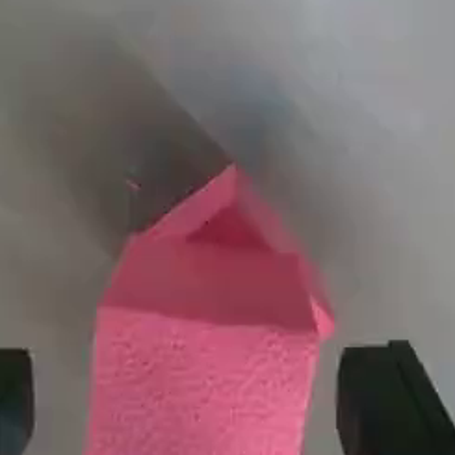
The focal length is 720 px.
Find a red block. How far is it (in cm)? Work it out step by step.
Location: (216, 318)
Edges: (98, 328), (318, 352)
Apparent span = sqrt((318 - 98)^2 + (352 - 328)^2) = 221 px
Real span ≈ 5.8 cm
Distance = focal length * real span / apparent span = 720 * 5.8 / 221 = 18.9 cm
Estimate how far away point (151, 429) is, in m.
0.19
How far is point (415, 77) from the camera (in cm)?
29.9
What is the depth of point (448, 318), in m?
0.32
